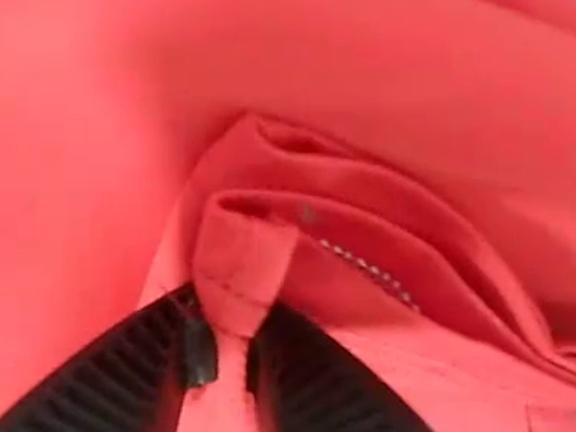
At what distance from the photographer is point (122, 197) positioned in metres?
0.12

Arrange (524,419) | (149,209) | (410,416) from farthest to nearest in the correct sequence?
1. (524,419)
2. (149,209)
3. (410,416)

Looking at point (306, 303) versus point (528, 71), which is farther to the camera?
point (306, 303)

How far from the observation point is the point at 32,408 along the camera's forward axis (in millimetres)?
92

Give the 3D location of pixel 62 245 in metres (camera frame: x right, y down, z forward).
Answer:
(-0.043, 0.006, 0.129)

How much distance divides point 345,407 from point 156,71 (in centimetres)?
5.8

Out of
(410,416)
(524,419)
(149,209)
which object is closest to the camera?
(410,416)

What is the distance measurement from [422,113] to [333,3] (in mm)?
24

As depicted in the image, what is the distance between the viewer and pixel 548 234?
0.12m

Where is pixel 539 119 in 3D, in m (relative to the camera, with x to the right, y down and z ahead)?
(0.040, -0.015, 0.110)

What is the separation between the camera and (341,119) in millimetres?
112

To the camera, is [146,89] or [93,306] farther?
[93,306]

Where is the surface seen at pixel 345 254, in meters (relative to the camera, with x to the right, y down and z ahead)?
(0.011, 0.007, 0.127)

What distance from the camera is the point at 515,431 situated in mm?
158

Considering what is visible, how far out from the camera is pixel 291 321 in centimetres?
12.1

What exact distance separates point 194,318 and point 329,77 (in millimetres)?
48

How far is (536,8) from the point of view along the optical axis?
103mm

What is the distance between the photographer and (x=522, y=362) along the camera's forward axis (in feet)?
0.45

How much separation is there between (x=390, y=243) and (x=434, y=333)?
0.02 meters

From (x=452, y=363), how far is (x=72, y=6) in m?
0.10

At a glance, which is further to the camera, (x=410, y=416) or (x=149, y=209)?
(x=149, y=209)

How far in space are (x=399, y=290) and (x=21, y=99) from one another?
0.08m

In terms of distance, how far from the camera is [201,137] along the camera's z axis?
116 mm
